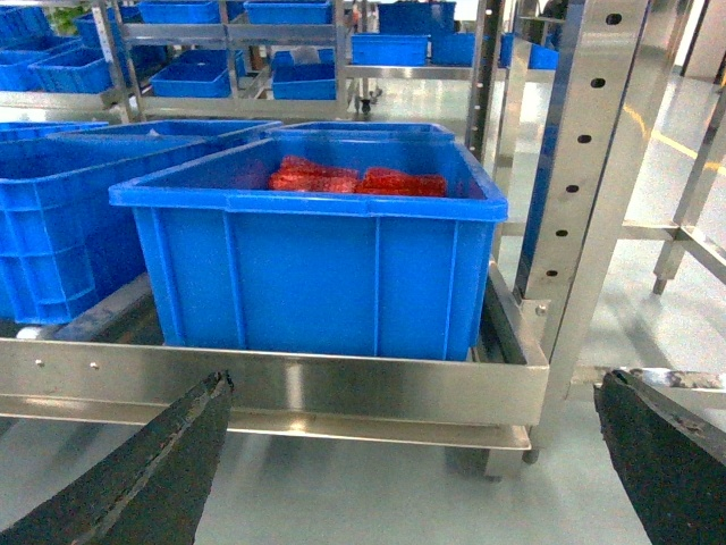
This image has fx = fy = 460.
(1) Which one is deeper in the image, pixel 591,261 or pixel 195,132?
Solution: Pixel 195,132.
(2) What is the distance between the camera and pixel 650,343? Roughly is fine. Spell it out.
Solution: One thousand eighteen millimetres.
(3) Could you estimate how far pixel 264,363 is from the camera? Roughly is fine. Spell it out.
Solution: Four hundred thirty-two millimetres.
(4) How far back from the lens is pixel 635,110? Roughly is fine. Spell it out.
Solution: Four hundred forty-eight millimetres.
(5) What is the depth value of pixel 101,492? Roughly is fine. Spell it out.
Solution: Sixty-five millimetres.
